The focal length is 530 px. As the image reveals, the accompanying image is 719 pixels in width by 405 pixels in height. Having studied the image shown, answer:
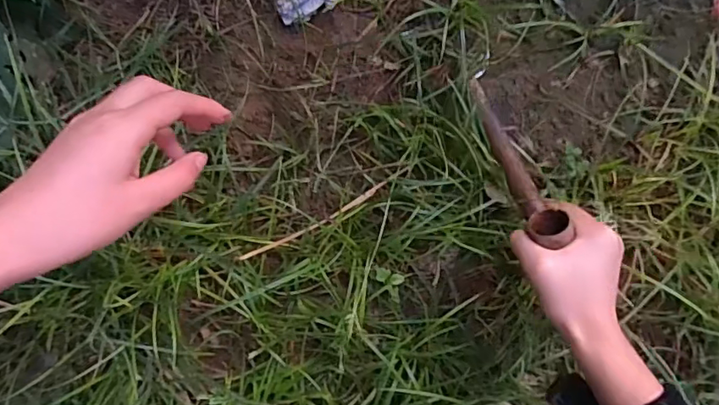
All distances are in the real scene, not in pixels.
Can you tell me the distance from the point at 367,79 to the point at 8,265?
0.372m

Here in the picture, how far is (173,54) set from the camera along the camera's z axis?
525mm

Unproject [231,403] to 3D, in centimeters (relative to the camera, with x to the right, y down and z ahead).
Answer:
(-11.8, 18.3, 49.7)

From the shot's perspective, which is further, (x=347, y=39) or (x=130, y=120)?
(x=347, y=39)

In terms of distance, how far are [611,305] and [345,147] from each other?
267mm

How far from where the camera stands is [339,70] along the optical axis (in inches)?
20.68

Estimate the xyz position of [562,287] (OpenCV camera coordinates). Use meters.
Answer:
(0.144, 0.059, 0.385)

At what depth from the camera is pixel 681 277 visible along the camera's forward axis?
501 mm

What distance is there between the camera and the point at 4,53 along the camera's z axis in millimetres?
474

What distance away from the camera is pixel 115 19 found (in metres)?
0.545

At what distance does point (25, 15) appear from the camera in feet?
1.663

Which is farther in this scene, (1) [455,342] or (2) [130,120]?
(1) [455,342]

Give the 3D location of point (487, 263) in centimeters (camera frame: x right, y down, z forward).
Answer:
(12.6, 5.8, 53.3)

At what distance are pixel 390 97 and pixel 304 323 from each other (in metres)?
0.239

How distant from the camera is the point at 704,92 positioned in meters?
0.498

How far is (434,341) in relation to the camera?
51.3 centimetres

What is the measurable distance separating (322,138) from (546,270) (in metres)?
0.251

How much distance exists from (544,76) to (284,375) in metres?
0.388

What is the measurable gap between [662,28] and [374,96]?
302 mm

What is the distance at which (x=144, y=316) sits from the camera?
0.461m

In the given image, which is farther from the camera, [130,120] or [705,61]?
[705,61]
